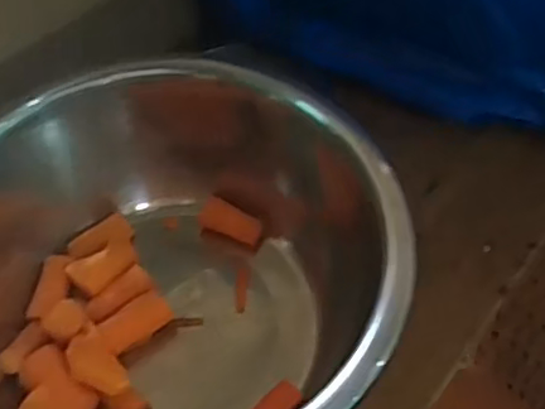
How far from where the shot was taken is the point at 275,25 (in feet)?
1.668

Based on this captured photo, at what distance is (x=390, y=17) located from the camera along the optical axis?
463 millimetres

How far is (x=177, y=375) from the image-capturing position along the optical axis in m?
0.406

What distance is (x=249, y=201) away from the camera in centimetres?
46.2

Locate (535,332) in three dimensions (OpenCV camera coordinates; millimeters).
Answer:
(259, 127, 738)

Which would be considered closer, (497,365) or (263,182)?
(263,182)

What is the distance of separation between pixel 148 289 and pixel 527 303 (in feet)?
1.573

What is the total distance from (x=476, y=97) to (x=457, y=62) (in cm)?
2.9

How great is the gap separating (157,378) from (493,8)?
27.8 centimetres

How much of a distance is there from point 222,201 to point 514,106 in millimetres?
195

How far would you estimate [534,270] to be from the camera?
2.561 feet

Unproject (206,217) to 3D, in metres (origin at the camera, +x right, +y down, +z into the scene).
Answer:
(-0.041, 0.008, 0.458)

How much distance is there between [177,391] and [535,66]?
288 mm

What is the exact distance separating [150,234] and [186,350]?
0.079m

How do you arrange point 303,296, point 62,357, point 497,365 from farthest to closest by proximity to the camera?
point 497,365
point 303,296
point 62,357

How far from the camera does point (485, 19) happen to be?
437mm

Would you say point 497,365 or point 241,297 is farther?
point 497,365

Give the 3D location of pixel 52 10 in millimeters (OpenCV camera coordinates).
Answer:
(-119, -104, 408)

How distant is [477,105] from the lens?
49.4 centimetres

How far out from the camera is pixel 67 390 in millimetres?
371

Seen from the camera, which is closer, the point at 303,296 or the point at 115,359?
the point at 115,359

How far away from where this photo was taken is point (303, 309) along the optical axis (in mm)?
420

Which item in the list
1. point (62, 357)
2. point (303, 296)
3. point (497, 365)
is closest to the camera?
point (62, 357)
